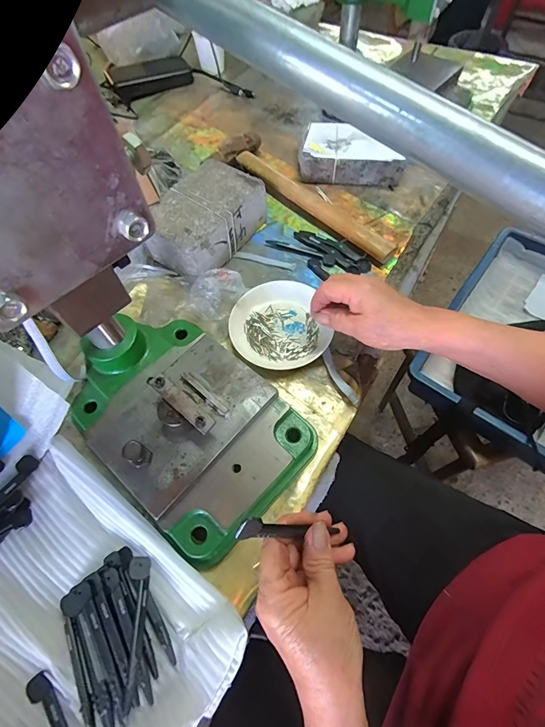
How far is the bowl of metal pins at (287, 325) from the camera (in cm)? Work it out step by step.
Opposite edges: (228, 330), (333, 330)
Real size ≈ 12.3 cm
Apparent size = 333 − 228 = 105 px
Focal length ≈ 360 px
Depth = focal length × real size / apparent size = 360 × 12.3 / 105 = 42.2 cm
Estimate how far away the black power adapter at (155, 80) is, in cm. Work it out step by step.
Opposite edges: (112, 89), (189, 65)
Real size ≈ 15.6 cm
Apparent size = √((189 − 112)² + (89 − 65)²) = 81 px
Depth = focal length × real size / apparent size = 360 × 15.6 / 81 = 69.3 cm
